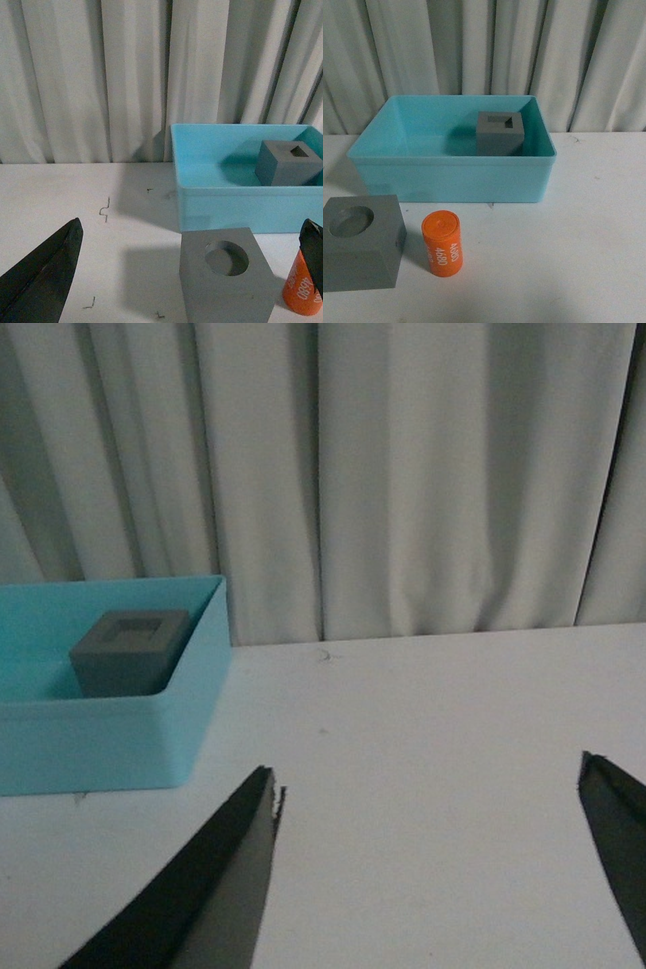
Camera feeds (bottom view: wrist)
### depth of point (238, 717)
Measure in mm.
It's roughly 546 millimeters from the lens.

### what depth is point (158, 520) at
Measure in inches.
Looks like 22.8 inches.

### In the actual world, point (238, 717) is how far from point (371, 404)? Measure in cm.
Around 33.1 centimeters.

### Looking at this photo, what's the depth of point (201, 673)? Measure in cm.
That's 50.2 centimeters.

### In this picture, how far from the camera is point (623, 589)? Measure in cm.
Looks like 62.9 centimeters.

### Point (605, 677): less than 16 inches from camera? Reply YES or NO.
NO

